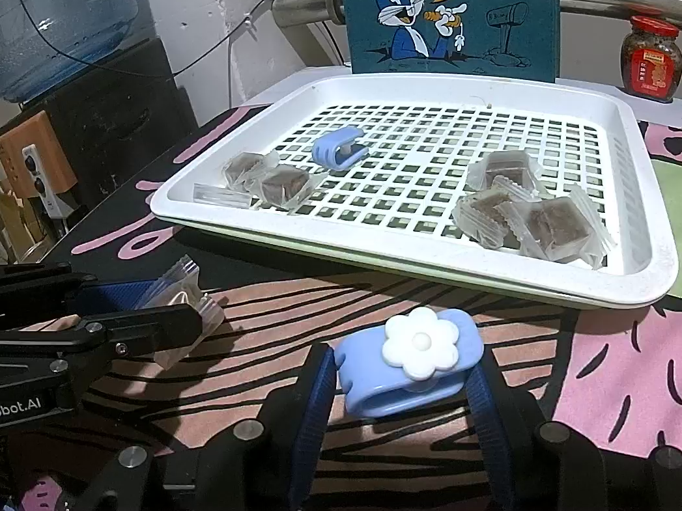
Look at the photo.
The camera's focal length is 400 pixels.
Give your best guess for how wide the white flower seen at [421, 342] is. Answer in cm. I'd estimate 2.2 cm.
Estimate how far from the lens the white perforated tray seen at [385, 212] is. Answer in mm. Estimated at 233 mm.
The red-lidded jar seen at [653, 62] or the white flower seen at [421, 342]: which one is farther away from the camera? That's the red-lidded jar.
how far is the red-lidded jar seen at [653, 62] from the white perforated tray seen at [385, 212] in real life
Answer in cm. I'd say 39.2 cm.
